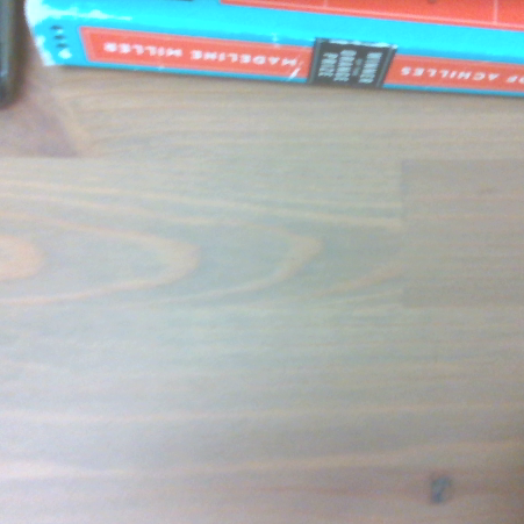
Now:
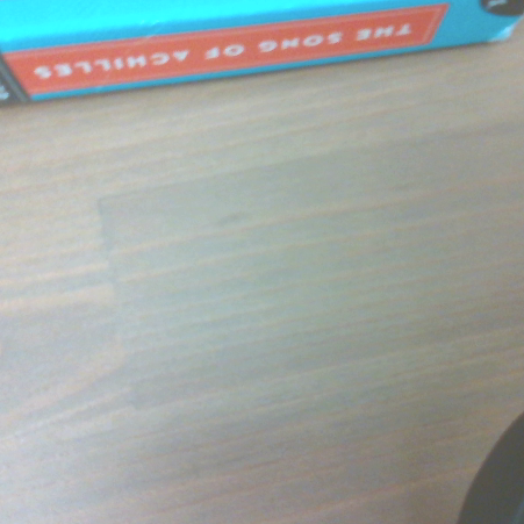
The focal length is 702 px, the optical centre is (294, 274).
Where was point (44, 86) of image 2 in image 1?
[397, 79]
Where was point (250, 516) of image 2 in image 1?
[467, 394]
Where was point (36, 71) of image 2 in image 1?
[402, 69]
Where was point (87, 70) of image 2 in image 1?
[432, 74]
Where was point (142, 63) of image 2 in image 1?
[466, 76]
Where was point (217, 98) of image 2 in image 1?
[493, 109]
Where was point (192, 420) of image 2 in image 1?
[439, 321]
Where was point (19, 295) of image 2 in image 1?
[339, 214]
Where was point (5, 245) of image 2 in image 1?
[336, 179]
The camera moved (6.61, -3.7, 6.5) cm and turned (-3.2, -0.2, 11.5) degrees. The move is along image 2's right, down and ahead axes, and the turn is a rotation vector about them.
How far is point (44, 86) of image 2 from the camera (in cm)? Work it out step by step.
In image 1: (397, 79)
Lens distortion: small
Corrected for the turn = (397, 79) rotated by (3.2, 0.2, -11.5) degrees = (356, 19)
Shift in x = 356 - 44 = 312 px
Pixels from centre = 356 - 294 = 62 px
Depth = (focal length * move right - pixels from centre * move ahead) / shift = (702 * 6.61 - 62 * 6.5) / 312 = (4640.22 - 403) / 312 = 4237.22 / 312 = 13.6 cm
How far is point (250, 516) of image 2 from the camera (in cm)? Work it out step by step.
In image 1: (467, 394)
Lens distortion: small
Corrected for the turn = (467, 394) rotated by (3.2, 0.2, -11.5) degrees = (485, 318)
Shift in x = 485 - 250 = 235 px
Pixels from centre = 485 - 294 = 191 px
Depth = (focal length * move right - pixels from centre * move ahead) / shift = (702 * 6.61 - 191 * 6.5) / 235 = (4640.22 - 1241.5) / 235 = 3398.72 / 235 = 14.5 cm
